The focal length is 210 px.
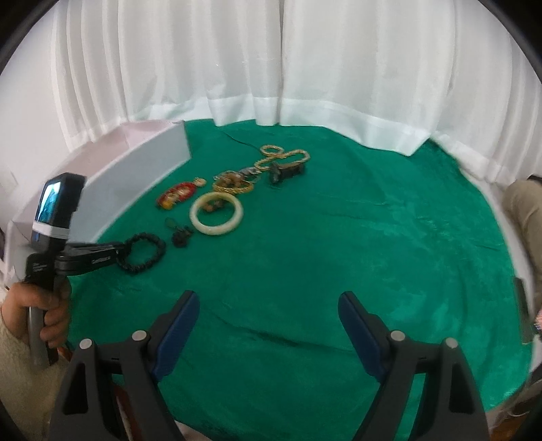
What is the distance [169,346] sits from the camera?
0.070m

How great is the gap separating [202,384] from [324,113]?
73.0 centimetres

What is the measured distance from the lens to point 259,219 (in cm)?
33.2

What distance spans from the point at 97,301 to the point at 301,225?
344 millimetres

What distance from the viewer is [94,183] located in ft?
0.882

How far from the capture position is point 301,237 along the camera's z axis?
0.999 ft

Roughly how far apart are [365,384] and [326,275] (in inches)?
5.89

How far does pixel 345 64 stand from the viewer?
0.428 metres

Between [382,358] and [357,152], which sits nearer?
[382,358]

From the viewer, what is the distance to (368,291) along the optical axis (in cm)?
24.2

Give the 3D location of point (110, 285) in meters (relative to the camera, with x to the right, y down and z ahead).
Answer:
(-0.237, 0.079, 0.244)

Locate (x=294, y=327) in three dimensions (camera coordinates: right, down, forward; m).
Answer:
(0.031, 0.106, 0.218)

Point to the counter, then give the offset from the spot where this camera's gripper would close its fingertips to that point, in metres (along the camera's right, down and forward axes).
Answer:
(338, 244), offset (0.105, -0.020, 0.165)

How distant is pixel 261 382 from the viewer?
176mm

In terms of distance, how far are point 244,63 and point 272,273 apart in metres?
0.672

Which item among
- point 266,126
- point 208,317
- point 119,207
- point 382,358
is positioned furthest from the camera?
point 266,126

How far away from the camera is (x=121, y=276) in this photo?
25.5 centimetres

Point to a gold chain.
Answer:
[283,156]

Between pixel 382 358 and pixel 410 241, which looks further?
pixel 410 241
